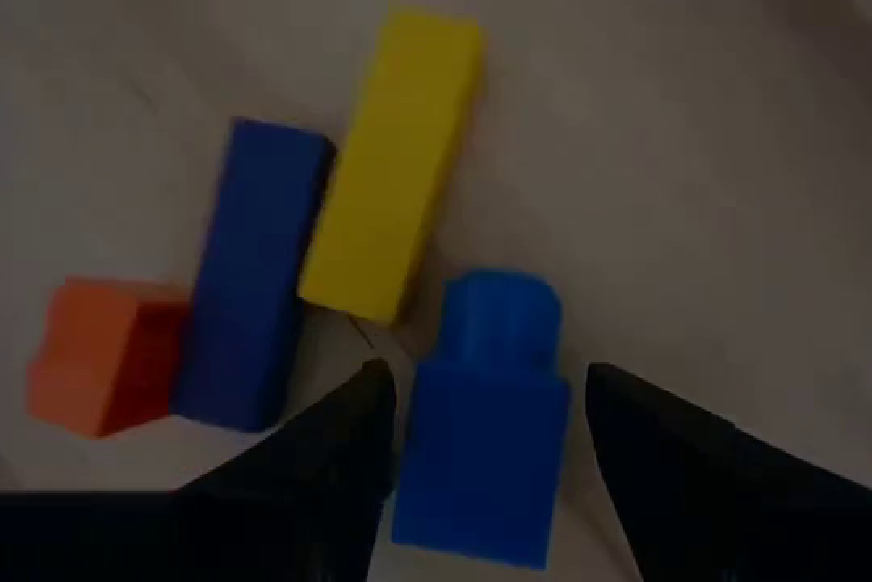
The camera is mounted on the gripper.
If a pointer landed on the orange brick seen at (102,369) when it was meant for the small blue plastic brick seen at (246,304), which direction would correct it, left or right?

right

If this photo were mirrored left to right, would the small blue plastic brick seen at (246,304) end up on the right half?

yes

Tapping the orange brick seen at (102,369) on its left side as the camera sees it: will that move the orange brick seen at (102,369) away from the long yellow bar seen at (375,220)?

no

